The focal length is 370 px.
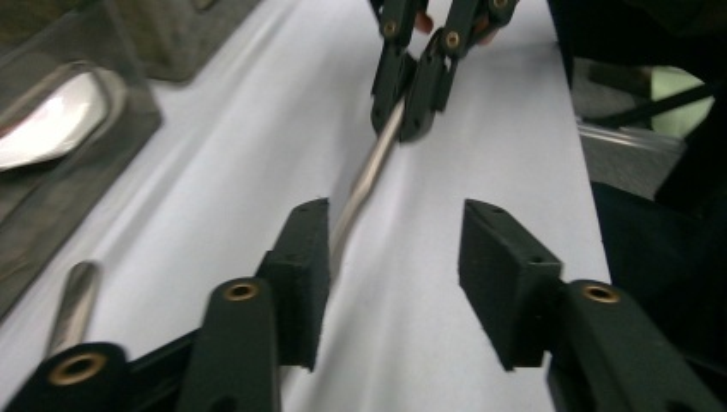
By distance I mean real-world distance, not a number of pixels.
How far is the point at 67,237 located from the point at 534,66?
1.059 feet

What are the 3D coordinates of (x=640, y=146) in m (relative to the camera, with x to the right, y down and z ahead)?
(0.757, -0.162, 1.009)

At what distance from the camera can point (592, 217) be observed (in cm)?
20.8

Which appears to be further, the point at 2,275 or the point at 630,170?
the point at 630,170

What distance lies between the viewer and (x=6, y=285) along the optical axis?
0.150 meters

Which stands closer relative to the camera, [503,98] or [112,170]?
[112,170]

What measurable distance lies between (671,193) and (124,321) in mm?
462

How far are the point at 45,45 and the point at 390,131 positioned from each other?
0.467 ft

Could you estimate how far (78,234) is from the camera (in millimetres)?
178

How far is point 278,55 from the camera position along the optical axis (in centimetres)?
27.6

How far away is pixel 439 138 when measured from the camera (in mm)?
236

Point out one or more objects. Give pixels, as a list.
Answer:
- knife (364,177)

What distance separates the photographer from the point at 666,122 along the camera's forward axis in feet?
3.431

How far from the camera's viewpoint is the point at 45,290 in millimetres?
162

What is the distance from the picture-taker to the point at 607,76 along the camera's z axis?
1.175 meters

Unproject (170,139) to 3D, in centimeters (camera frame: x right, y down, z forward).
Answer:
(-11.4, -3.9, 21.9)

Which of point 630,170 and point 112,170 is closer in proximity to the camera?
point 112,170

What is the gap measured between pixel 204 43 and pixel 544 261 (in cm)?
26.5
